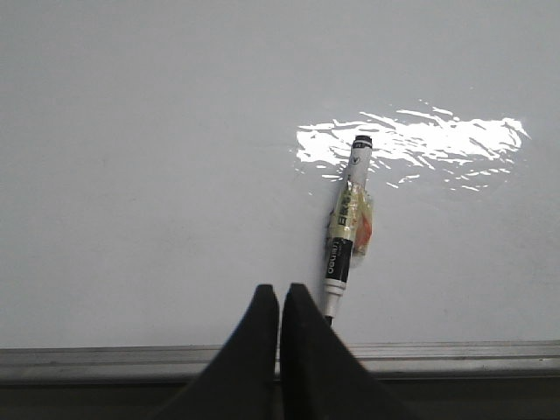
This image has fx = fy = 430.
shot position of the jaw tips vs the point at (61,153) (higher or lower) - lower
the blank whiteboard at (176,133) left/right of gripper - left
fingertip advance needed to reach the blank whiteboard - 0.241 metres
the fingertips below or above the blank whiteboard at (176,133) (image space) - below
